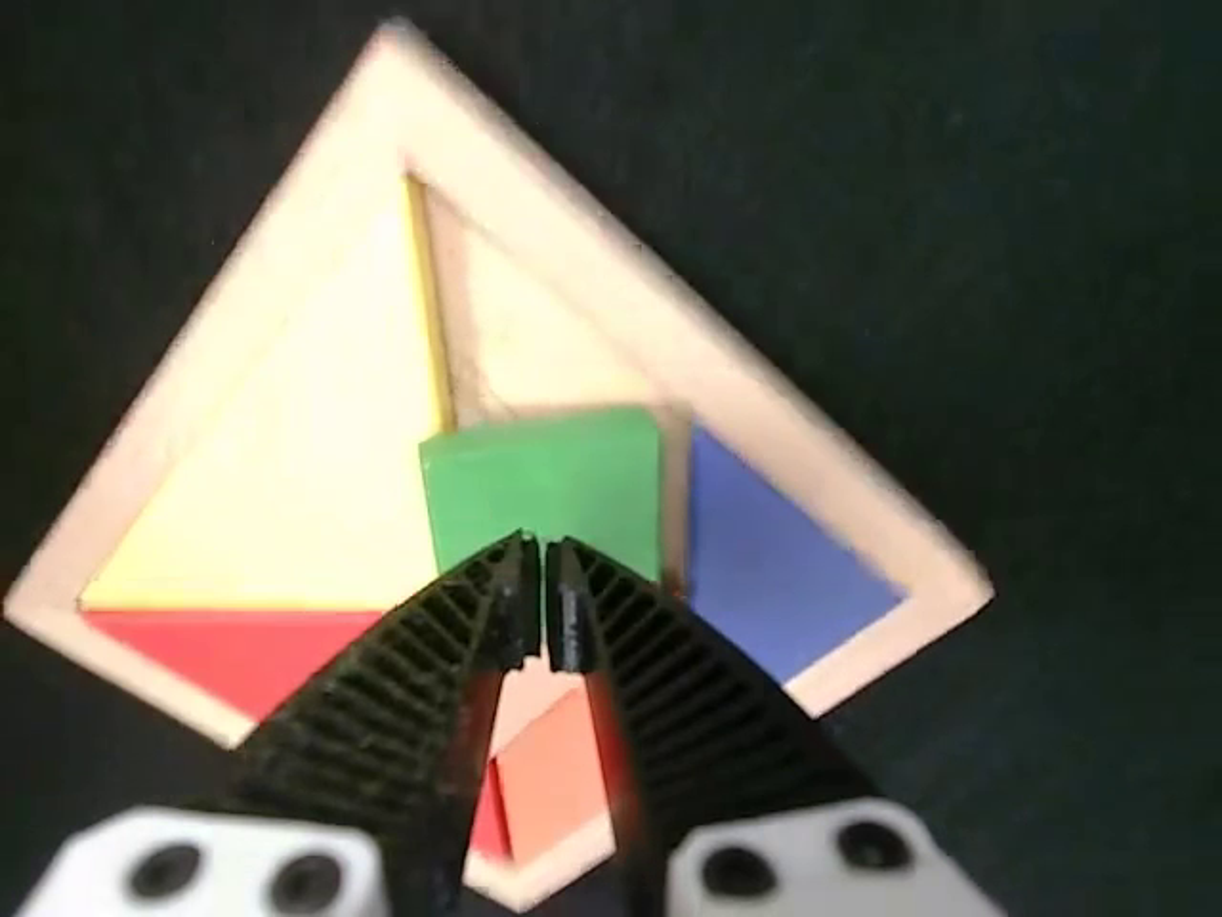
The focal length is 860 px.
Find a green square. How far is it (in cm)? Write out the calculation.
Pixel: (579, 476)
Edge pixels: (426, 493), (659, 493)
Apparent size = 659 - 426 = 233 px
Real size ≈ 3.3 cm
Depth = focal length × real size / apparent size = 860 × 3.3 / 233 = 12.2 cm
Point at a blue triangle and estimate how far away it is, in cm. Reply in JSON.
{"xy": [774, 581], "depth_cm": 14.5}
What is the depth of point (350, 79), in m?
0.113
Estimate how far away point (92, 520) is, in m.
0.141
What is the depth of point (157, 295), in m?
0.128
